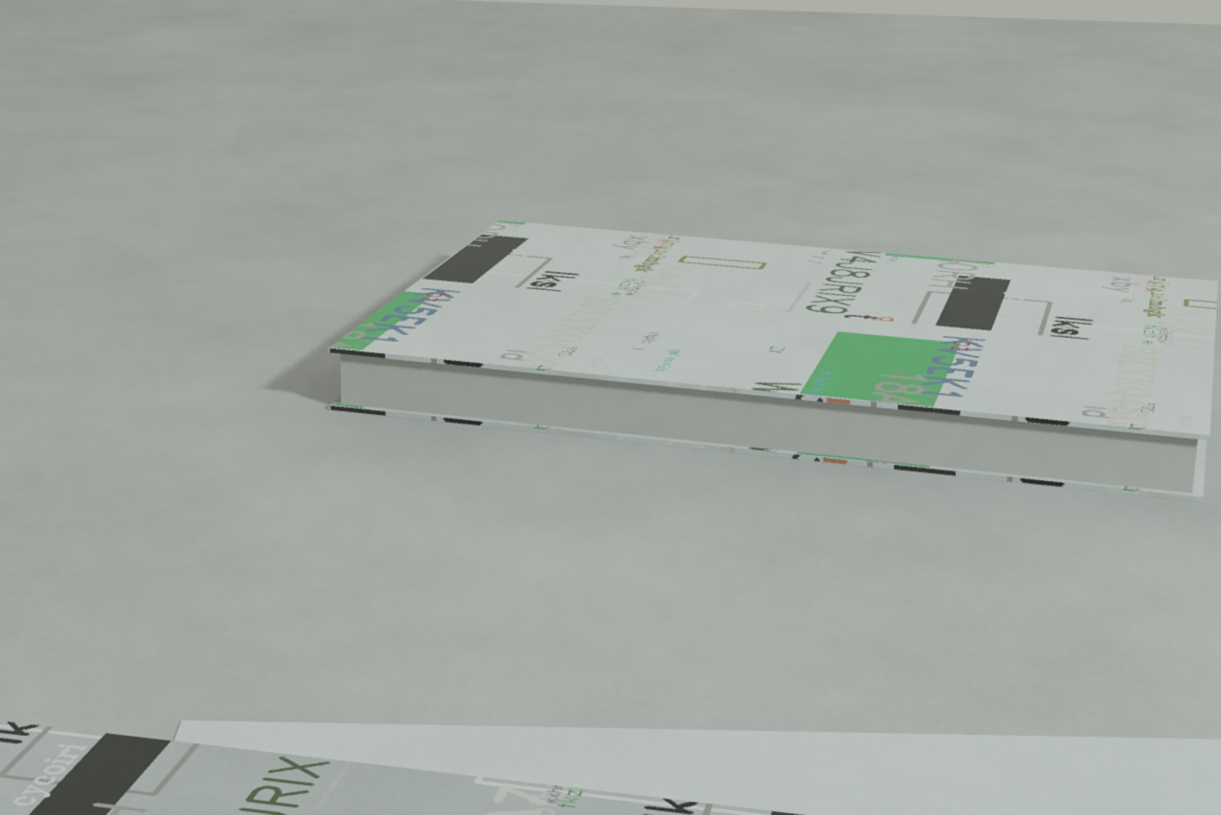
<question>Which one is deeper in the image, the book at (x=804, y=356) or the spot at (x=94, y=808)?</question>
<answer>the book at (x=804, y=356)</answer>
<question>Please verify whether the lens is less than 20cm from the spot at (x=1205, y=428). Yes or no?</question>
<answer>no</answer>
<question>Which object has the greater depth, the spot at (x=633, y=602) or the spot at (x=1070, y=472)?</question>
<answer>The spot at (x=1070, y=472) is further.</answer>
<question>depth of the spot at (x=1156, y=331)</question>
<answer>I'd estimate 49.9cm.</answer>
<question>Looking at this photo, what's the depth of the spot at (x=124, y=751)?</question>
<answer>Maybe 32.8cm.</answer>
<question>Please tell me the depth of the spot at (x=862, y=459) as seen from the camera.</question>
<answer>Its depth is about 45.2cm.</answer>
<question>Kindly provide the distance between the spot at (x=633, y=602) and the book at (x=804, y=356).</question>
<answer>Roughly 10.5cm in a straight line.</answer>
